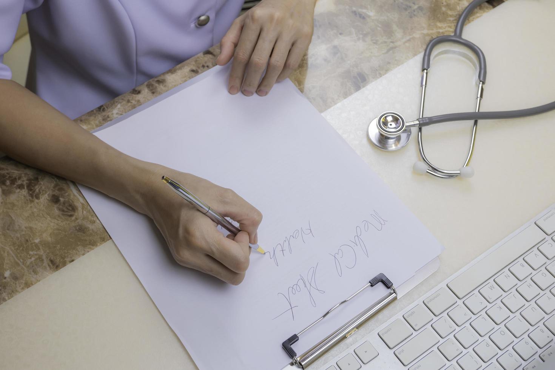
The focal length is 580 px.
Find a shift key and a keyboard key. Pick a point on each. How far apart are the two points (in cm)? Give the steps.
Shift key: at (417, 346), depth ≈ 51.1 cm
Keyboard key: at (495, 261), depth ≈ 54.6 cm
Offset across the image ≈ 10.8 cm
Depth offset = 54.6 - 51.1 = 3.5 cm
Distance = √(offset across the image² + depth offset²) = √(10.8² + 3.5²) = 11.4 cm
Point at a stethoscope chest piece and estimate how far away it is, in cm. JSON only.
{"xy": [389, 131], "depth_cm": 60.0}
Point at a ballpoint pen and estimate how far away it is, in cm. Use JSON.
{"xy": [206, 209], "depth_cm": 50.8}
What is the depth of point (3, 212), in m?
0.567
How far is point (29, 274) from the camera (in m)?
0.544
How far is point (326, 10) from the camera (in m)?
0.701
